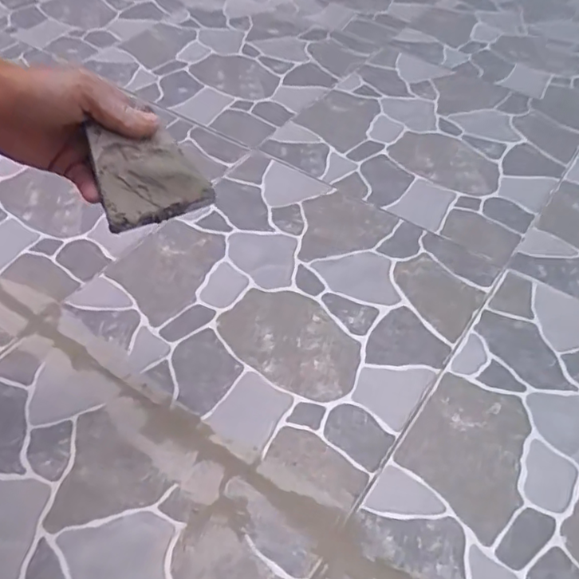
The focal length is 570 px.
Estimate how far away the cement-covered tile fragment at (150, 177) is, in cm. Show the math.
Edges: (91, 122), (119, 233)
Real span ~ 8.7 cm
Apparent span = sqrt((119 - 91)**2 + (233 - 122)**2) = 114 px
Depth = focal length * real span / apparent span = 570 * 8.7 / 114 = 43.5 cm
